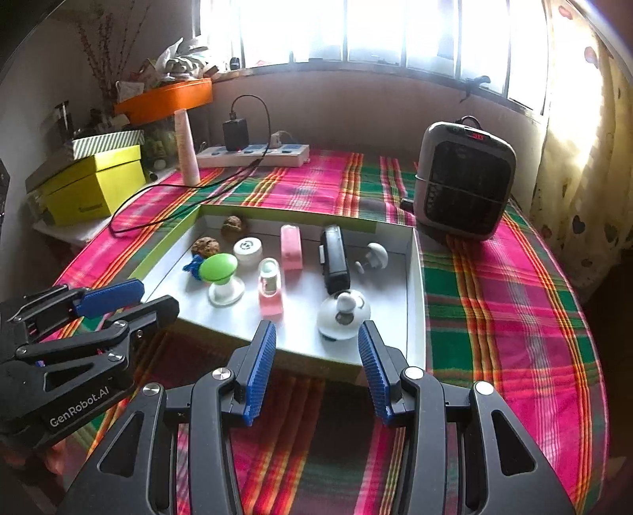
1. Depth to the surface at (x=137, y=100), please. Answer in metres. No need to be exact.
Roughly 0.37 metres
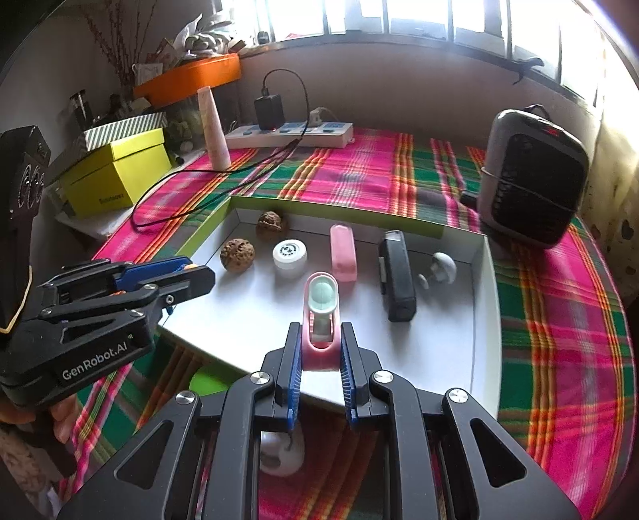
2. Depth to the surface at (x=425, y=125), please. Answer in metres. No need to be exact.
Roughly 0.44 metres
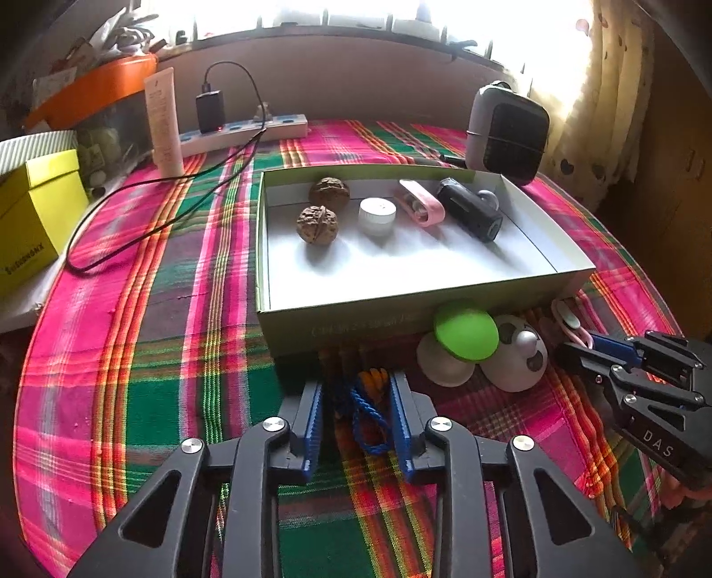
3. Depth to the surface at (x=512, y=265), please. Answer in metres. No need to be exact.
Roughly 0.20 metres
